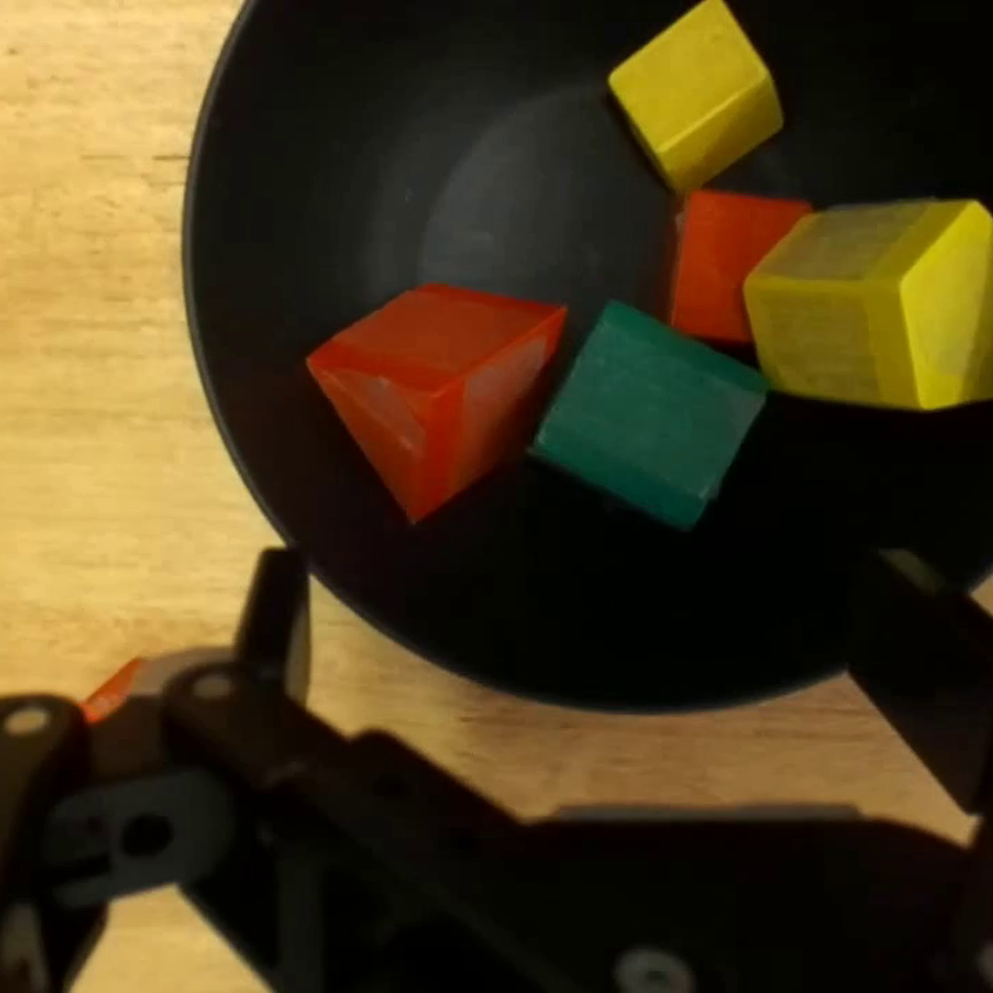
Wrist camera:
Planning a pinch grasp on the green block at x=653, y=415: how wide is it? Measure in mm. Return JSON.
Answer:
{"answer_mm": 40}
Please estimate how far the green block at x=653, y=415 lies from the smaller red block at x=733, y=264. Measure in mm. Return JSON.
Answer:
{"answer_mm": 40}
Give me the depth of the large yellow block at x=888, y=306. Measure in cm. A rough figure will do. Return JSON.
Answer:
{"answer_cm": 18}
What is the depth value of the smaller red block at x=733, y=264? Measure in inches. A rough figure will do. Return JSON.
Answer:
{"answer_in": 9}
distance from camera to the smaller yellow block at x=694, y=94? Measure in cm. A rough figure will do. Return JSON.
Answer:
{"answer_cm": 22}
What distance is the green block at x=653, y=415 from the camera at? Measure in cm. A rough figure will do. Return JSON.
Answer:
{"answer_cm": 22}
